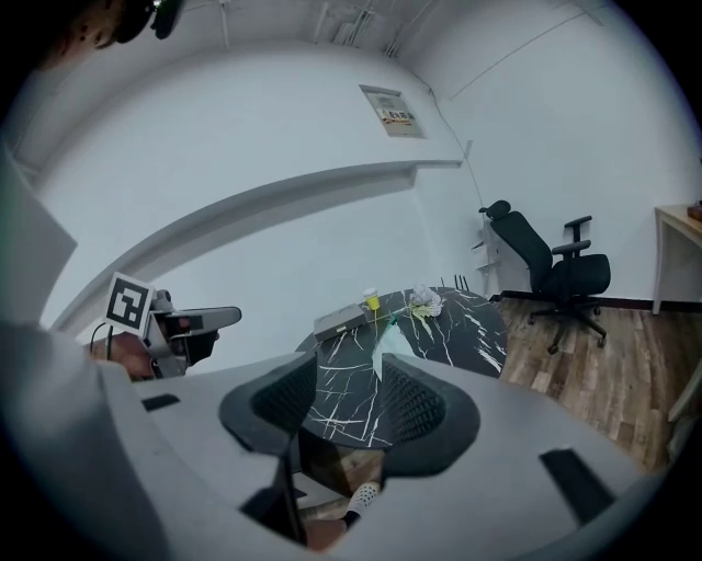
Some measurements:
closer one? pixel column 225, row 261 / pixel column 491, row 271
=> Pixel column 225, row 261.
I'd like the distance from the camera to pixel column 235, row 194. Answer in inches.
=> 23.6 inches.
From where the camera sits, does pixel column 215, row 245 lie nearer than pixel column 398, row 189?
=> Yes.
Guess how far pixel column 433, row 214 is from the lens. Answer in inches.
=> 43.6 inches.
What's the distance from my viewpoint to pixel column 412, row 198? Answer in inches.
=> 45.5 inches.
